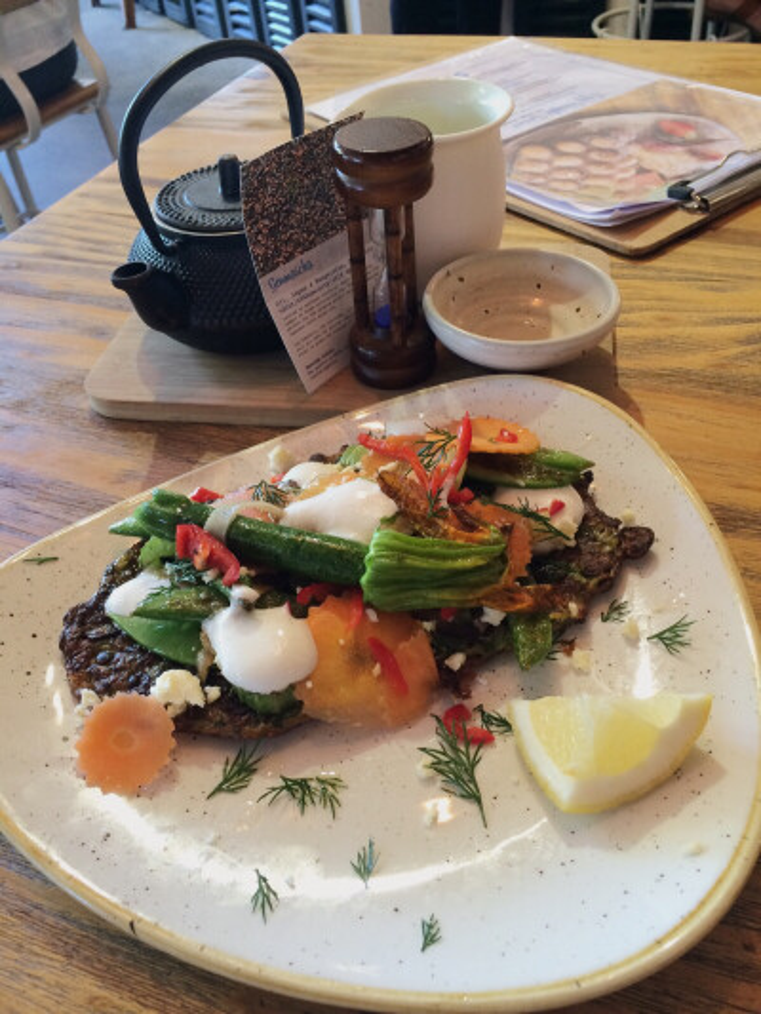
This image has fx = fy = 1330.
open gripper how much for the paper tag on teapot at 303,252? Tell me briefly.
Approximately 0.056 m.
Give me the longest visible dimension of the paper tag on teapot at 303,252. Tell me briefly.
That's around 0.107 m.
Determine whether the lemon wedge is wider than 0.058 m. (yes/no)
No.
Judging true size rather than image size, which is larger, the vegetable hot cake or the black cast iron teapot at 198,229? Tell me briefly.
The vegetable hot cake, at its longest.
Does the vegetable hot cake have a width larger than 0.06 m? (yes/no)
Yes.
